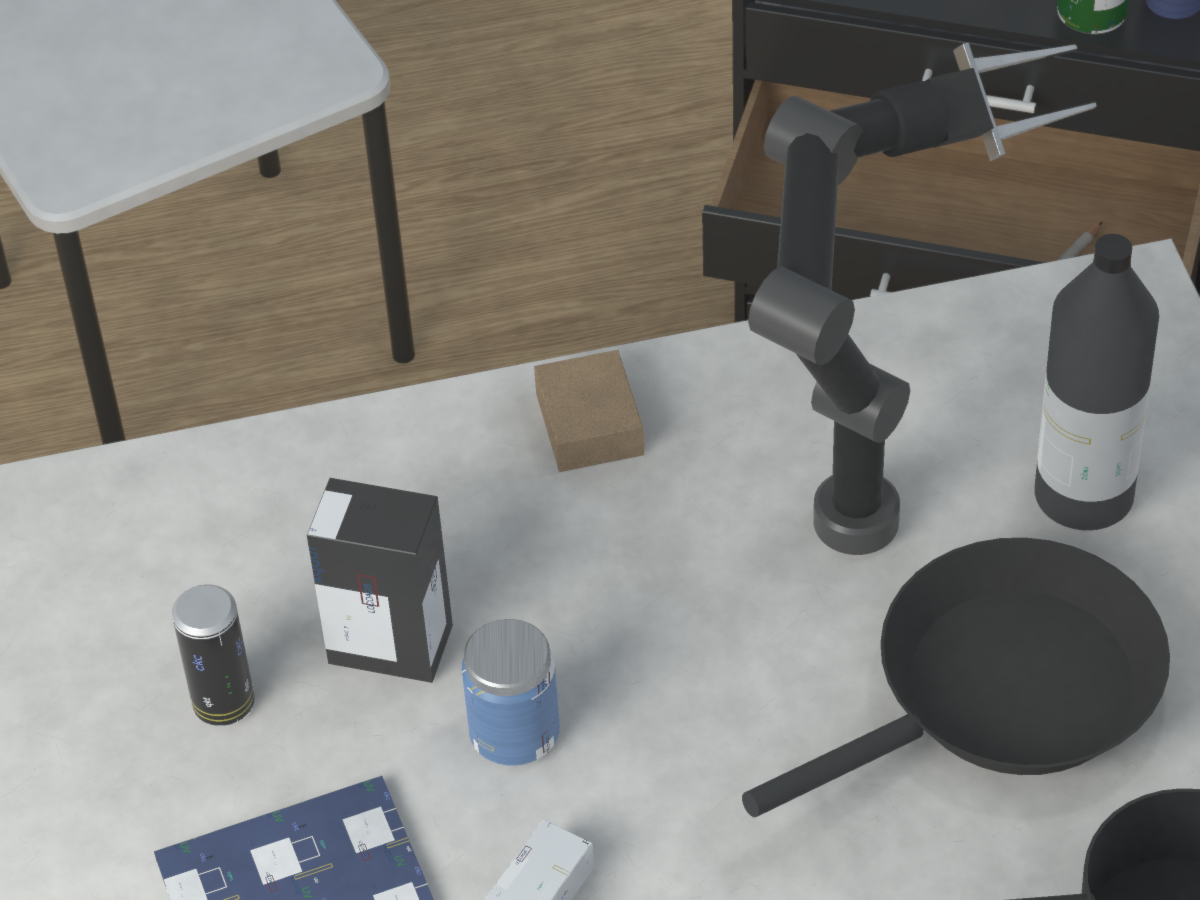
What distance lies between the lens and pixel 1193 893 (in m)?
2.582

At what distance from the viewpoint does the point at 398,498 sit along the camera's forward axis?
2655 millimetres

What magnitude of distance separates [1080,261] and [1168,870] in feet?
2.234

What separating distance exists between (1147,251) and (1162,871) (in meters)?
0.695

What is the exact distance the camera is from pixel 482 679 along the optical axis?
2611 millimetres

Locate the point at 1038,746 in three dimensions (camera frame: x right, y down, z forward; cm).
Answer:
(36.3, 24.6, 268.0)

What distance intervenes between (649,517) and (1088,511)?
38.4 cm

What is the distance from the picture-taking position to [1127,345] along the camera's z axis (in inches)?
104.51

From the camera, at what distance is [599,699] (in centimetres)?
273.3

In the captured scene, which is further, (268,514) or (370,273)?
(370,273)

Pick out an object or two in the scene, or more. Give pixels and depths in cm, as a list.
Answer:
- can [213, 654]: 264.9 cm
- pan [1007, 664]: 273.5 cm

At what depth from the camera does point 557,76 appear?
4307 millimetres

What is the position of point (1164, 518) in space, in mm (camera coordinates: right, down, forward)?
(495, 60, 2837)

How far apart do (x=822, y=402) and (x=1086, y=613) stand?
0.298 meters

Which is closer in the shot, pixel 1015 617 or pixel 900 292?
pixel 1015 617

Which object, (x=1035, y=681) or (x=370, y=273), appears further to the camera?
(x=370, y=273)

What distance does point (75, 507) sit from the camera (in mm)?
2891

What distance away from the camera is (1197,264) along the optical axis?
3619 millimetres
